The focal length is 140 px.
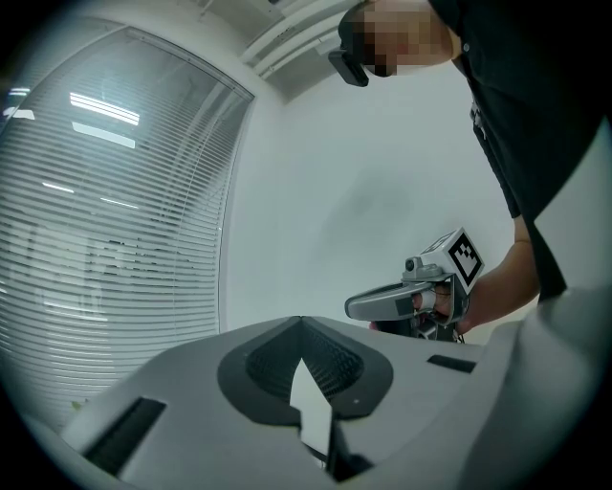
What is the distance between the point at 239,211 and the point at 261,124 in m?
0.69

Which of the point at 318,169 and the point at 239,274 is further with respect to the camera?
the point at 318,169

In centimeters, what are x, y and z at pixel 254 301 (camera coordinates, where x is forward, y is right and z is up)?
(62.0, -23.3, -26.3)

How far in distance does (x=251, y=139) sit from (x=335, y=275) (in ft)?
2.94

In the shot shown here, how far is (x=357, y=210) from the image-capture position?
1.899 ft

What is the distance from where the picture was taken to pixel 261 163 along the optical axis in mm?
770

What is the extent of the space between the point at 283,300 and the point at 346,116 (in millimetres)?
1109

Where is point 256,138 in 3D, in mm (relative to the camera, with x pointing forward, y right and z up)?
(755, -303, 667)

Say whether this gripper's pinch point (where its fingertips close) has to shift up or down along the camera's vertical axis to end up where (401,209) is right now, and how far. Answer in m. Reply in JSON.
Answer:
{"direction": "up", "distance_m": 0.191}

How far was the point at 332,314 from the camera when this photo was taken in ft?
1.88

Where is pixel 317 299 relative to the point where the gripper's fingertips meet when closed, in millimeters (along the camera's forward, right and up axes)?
(508, 48, -188)

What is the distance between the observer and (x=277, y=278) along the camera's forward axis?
75.7 cm

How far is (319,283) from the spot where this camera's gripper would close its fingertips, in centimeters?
53.0

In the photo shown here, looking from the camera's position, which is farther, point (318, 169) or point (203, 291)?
point (318, 169)

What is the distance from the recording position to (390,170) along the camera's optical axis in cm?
51.5

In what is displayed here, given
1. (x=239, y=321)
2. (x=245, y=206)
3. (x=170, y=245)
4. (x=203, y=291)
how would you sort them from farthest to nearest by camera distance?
1. (x=245, y=206)
2. (x=239, y=321)
3. (x=203, y=291)
4. (x=170, y=245)

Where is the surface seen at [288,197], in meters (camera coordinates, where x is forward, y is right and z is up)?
(0.797, -0.097, 0.271)

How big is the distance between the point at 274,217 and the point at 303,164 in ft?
1.18

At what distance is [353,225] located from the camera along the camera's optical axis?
58.1 cm

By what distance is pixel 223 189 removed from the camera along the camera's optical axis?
58.4cm

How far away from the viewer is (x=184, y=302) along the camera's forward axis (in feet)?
1.30

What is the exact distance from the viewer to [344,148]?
2.120ft

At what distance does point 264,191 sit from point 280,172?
0.692 feet

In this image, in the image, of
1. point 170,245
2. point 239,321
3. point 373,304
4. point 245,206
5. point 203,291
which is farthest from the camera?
point 245,206

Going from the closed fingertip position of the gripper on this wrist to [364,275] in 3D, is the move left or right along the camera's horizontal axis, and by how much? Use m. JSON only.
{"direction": "right", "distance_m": 0.222}

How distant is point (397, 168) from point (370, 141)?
212 mm

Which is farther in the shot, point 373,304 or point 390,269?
point 390,269
